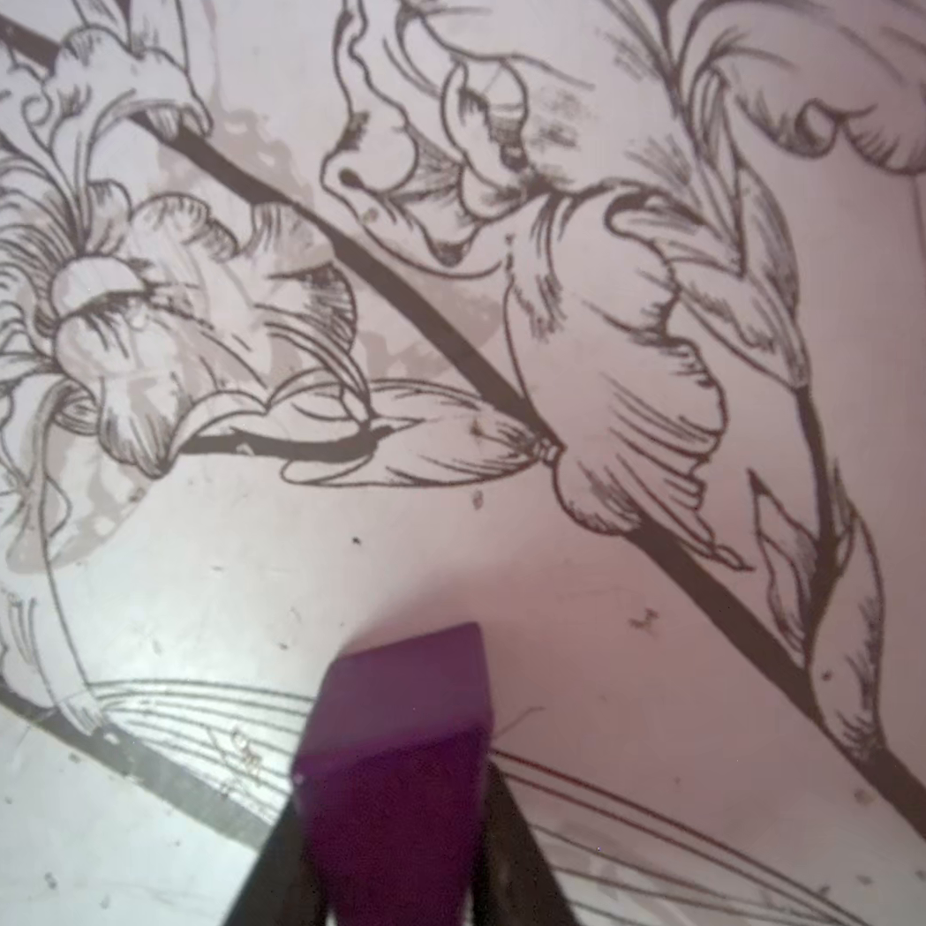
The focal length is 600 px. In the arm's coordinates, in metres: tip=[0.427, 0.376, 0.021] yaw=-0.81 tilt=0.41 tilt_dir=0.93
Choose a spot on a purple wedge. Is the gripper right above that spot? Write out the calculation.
Purple wedge: at (400, 713)
Where the gripper would land: (402, 800)
Error right in the picture ≈ 0.000 m
Error up in the picture ≈ 0.022 m
Picture right, in the arm's axes = (cos(yaw), sin(yaw)) = (cos(-0.81), sin(-0.81)) = (0.689, -0.724)
Picture up, in the arm's axes = (-sin(yaw), cos(yaw)) = (0.724, 0.689)
Move = error right * picture right + error up * picture up = 0.000 * (0.689, -0.724) + 0.022 * (0.724, 0.689) = (0.016, 0.015) m
New position = tip + move = (0.427, 0.376) + (0.016, 0.015) = (0.443, 0.391) m
Length of the move = sqrt(0.016^2 + 0.015^2) = 0.022 m
Lined up (within 0.02 m)? 0.022 >= 0.02, so no
